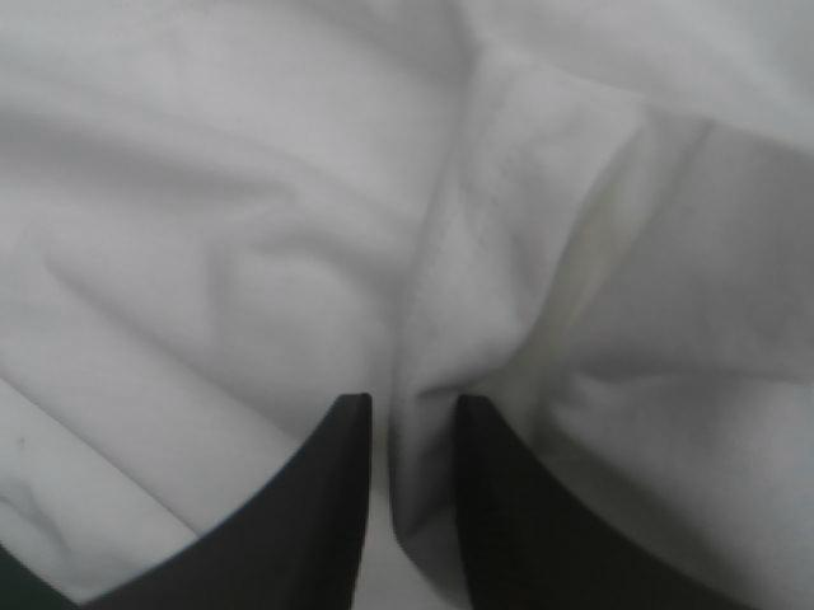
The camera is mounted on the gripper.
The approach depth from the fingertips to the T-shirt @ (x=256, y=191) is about 1.6 inches.
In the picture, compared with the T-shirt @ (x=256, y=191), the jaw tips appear lower.
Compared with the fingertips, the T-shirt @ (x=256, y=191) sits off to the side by 1.4 inches left.
